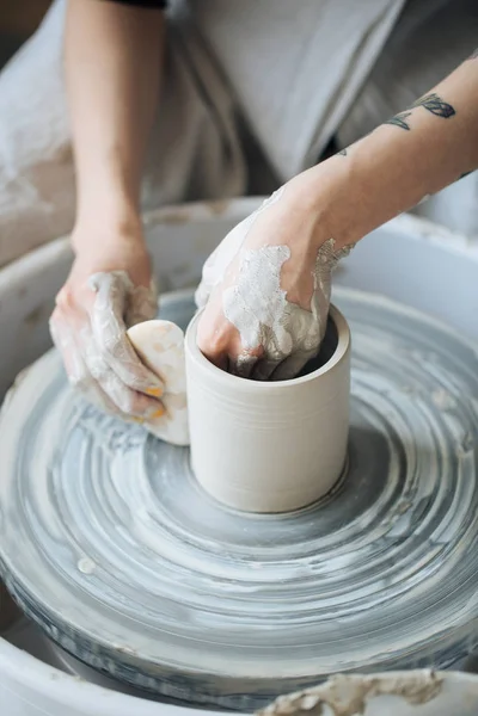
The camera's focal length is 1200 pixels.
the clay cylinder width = 110 millimetres.
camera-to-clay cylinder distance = 726 millimetres.
